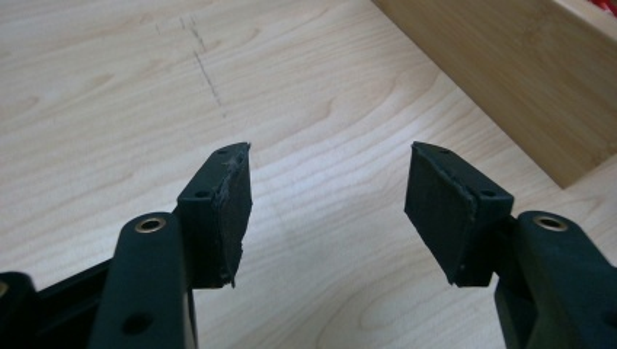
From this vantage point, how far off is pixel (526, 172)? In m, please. That's 0.185 m.
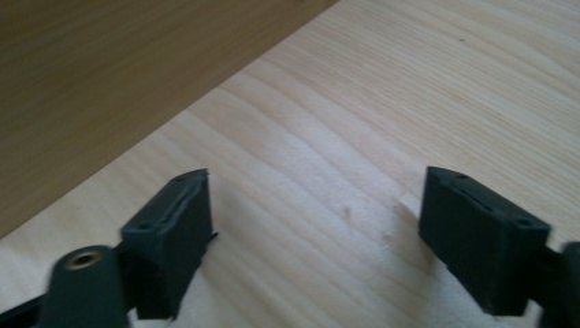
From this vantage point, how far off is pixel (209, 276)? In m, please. That's 0.096 m.
